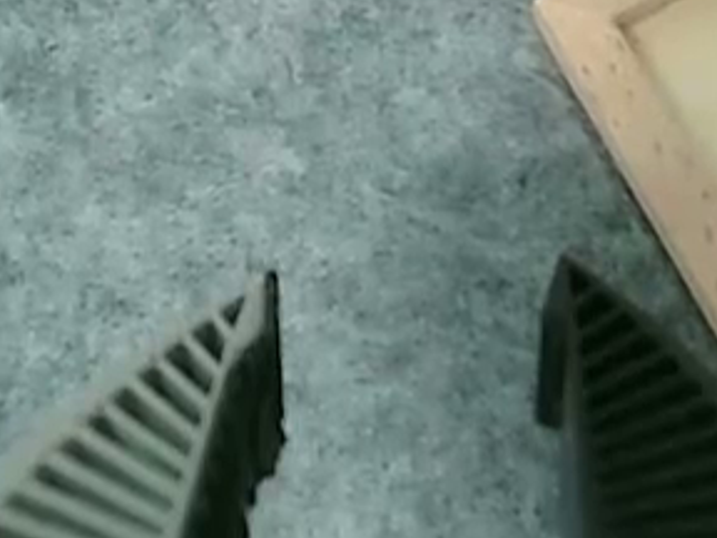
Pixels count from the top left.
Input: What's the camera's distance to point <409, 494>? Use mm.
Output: Point <409, 494> sits about 177 mm away.
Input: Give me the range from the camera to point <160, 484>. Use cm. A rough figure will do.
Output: Close to 10 cm.
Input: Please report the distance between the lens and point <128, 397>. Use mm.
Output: That's 108 mm.
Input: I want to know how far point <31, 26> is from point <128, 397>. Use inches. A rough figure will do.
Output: 4 in or so.
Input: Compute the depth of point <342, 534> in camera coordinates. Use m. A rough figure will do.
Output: The camera is 0.18 m from point <342, 534>.
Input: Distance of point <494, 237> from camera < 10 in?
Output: yes
